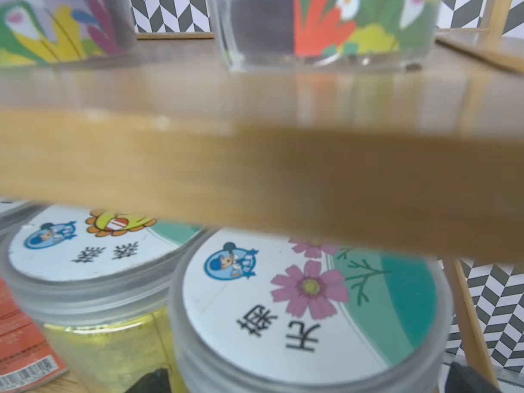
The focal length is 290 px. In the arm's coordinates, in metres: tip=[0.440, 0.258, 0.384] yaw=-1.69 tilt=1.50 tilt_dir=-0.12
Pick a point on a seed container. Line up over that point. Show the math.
Seed container: pixel (307, 303)
Going straight down, the gripper lands at: (293, 381)
Error right in the image ~ 0.005 m
Error up in the image ~ 0.003 m
Image right, in the arm's axes = (cos(yaw), sin(yaw)) = (cos(-1.69), sin(-1.69)) = (-0.119, -0.993)
Image up, in the arm's axes = (-sin(yaw), cos(yaw)) = (0.993, -0.119)
Move = error right * image right + error up * image up = 0.005 * (-0.119, -0.993) + 0.003 * (0.993, -0.119) = (0.002, -0.005) m
Target = tip + move = (0.440, 0.258) + (0.002, -0.005) = (0.442, 0.253) m
Length of the move = sqrt(0.002**2 + (-0.005)**2) = 0.005 m
Lined up before the move (within 0.02 m)? 0.005 < 0.02, so yes
